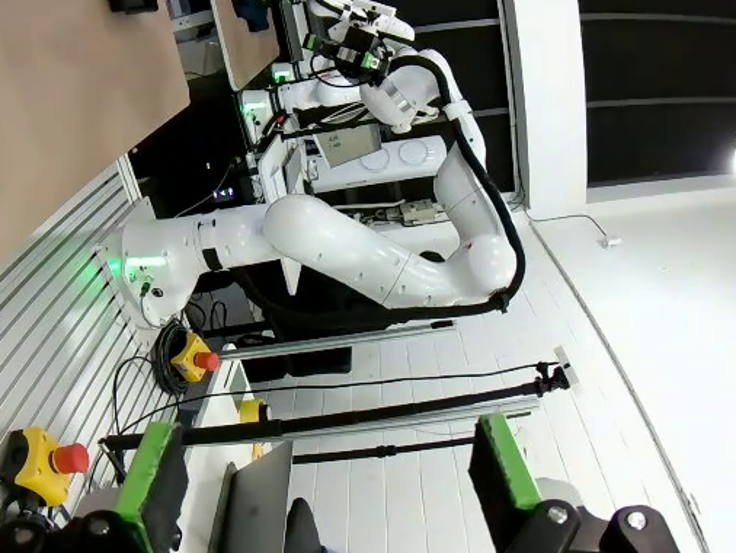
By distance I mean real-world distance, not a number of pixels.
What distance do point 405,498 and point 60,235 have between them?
2357 millimetres

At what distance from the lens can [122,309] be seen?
0.881 m

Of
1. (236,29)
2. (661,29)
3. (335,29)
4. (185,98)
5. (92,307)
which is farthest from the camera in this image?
(661,29)

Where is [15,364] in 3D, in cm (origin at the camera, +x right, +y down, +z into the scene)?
(-46.1, 11.6, 57.7)

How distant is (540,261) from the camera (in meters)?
4.513

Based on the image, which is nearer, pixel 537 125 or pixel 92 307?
pixel 92 307

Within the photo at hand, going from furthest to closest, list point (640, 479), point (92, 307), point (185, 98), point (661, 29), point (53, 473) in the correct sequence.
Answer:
point (661, 29) > point (640, 479) > point (185, 98) > point (92, 307) > point (53, 473)

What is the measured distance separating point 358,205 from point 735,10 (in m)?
4.867

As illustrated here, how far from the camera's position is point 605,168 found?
17.115 feet

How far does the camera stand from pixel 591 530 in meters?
0.103

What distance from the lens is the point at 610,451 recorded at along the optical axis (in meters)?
2.701

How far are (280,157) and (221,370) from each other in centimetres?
135.2

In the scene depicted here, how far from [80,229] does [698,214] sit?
5589mm

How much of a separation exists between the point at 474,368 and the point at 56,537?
3569 mm

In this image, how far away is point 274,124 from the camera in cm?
196.6

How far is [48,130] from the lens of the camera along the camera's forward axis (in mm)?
506

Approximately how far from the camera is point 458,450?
2.833m

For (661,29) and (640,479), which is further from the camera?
(661,29)

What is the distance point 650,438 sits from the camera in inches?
106.52

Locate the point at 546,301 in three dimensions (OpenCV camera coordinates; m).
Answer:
(1.412, 0.198, 4.012)

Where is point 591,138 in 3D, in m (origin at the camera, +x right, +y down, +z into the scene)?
(2.337, -1.422, 5.036)

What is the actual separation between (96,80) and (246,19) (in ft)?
5.349

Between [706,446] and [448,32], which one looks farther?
[448,32]
